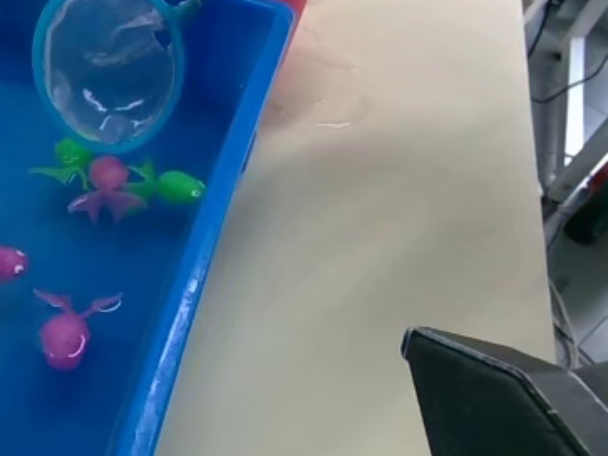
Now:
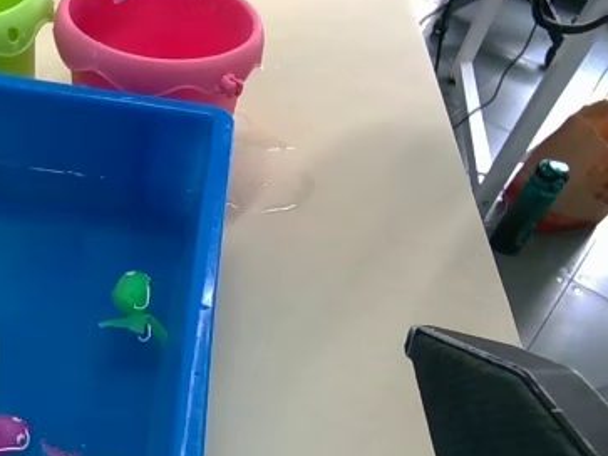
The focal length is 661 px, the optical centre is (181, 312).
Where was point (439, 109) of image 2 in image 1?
[521, 57]
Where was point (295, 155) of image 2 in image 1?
[359, 78]
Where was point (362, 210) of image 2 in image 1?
[416, 139]
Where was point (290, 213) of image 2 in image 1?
[342, 131]
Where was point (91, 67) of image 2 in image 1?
out of view
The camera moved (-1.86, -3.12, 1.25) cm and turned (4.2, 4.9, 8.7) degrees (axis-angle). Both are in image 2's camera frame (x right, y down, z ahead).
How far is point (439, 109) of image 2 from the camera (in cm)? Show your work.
In image 1: (521, 57)
Lens distortion: too large to triangulate
Estimated depth ≈ 52.0 cm
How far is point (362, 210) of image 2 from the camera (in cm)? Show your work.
In image 1: (416, 139)
Lens distortion: small
With the camera's turn undone = (416, 139) rotated by (-4.2, -4.9, -8.7) degrees = (327, 165)
Disparity in y = 165 − 210 = -45 px
Pixels from centre = 165 − 312 = -147 px
Depth = (focal length × move down − pixels from centre × move ahead) ÷ disparity = (661 × (-3.12) − (-147) × 1.25) ÷ (-45) = (-2062.32 − (-183.75)) ÷ (-45) = -1878.57 ÷ (-45) = 41.7 cm
